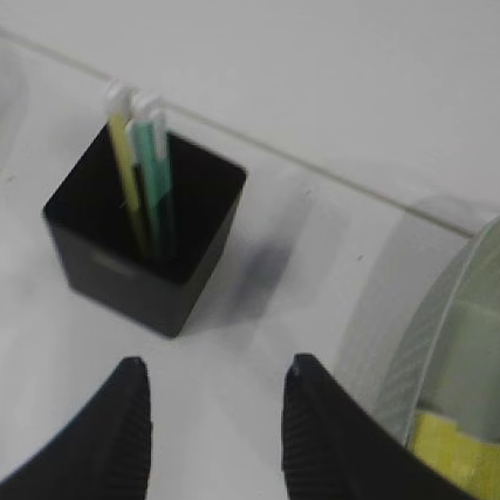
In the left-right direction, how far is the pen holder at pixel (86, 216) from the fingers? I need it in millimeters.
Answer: left 64
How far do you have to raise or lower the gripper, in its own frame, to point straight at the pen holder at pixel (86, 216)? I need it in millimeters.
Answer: down 34
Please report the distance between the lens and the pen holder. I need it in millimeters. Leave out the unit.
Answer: 302
